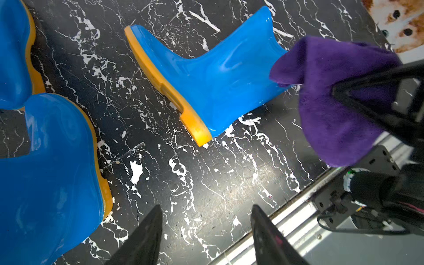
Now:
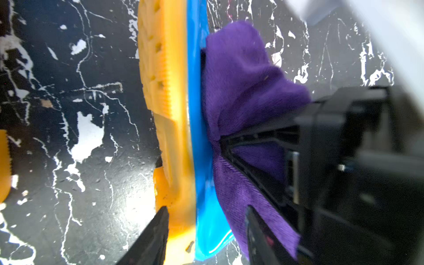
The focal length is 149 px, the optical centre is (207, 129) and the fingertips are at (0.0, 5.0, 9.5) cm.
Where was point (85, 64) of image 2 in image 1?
[128, 140]
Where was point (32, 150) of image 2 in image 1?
[117, 184]
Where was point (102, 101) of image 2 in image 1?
[138, 153]
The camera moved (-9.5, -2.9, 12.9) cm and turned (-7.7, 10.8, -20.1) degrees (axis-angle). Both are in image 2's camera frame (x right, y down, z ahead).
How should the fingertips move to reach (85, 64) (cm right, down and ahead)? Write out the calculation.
In image 1: (128, 140)
Lens distortion: small, but non-square pixels can throw off triangulation
Estimated depth ≈ 13.1 cm
Right of the camera ≈ -10.8 cm
Down from the camera ≈ -5.4 cm
Offset = (right, down, depth) - fingertips = (-10.8, -5.4, 13.1) - (0.0, 5.0, 9.5) = (-10.8, -10.4, 3.6) cm
Is that point where the fingertips would close? no
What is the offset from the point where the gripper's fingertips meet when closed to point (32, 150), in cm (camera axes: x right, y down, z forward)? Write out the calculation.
In image 1: (117, 184)
Lens distortion: small
With the camera's turn undone = (117, 184) rotated by (7.7, -10.8, 20.1) degrees = (64, 126)
Parallax in x = 64 - 32 = 32 px
Pixels from centre = 64 - 207 = -143 px
Depth = (focal length × move right - pixels from centre × move ahead) / parallax = (149 × (-9.5) - (-143) × 12.9) / 32 = (-1415.5 - (-1844.7)) / 32 = 429.2 / 32 = 13.4 cm
Right of the camera ≈ -15.9 cm
Down from the camera ≈ 1.7 cm
Offset = (right, down, depth) - fingertips = (-15.9, 1.7, 13.4) - (0.0, 5.0, 9.5) = (-15.9, -3.3, 3.9) cm
Is that point where the fingertips would close? no
